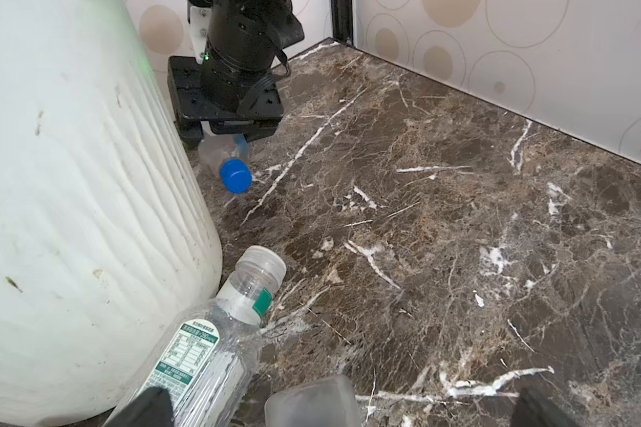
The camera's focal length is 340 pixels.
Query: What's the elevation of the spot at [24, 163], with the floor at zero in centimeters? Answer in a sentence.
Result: It's 19.4 centimetres up.
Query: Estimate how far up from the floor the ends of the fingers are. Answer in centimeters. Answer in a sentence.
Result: I'd estimate 17.5 centimetres.
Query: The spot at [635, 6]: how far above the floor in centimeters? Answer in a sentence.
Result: Its height is 11.1 centimetres.
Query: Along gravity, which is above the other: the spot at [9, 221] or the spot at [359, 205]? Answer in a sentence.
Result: It's the spot at [9, 221].
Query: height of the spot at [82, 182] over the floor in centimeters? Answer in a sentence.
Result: Its height is 17.2 centimetres.
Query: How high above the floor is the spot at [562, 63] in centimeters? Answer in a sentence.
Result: It's 3.6 centimetres up.
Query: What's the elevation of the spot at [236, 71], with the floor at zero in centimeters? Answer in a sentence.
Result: Its height is 14.1 centimetres.
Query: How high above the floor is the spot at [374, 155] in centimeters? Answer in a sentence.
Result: Its height is 0.0 centimetres.
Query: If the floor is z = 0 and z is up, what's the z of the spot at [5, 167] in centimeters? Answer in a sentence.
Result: It's 19.7 centimetres up.
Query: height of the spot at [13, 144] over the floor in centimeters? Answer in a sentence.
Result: It's 20.2 centimetres up.
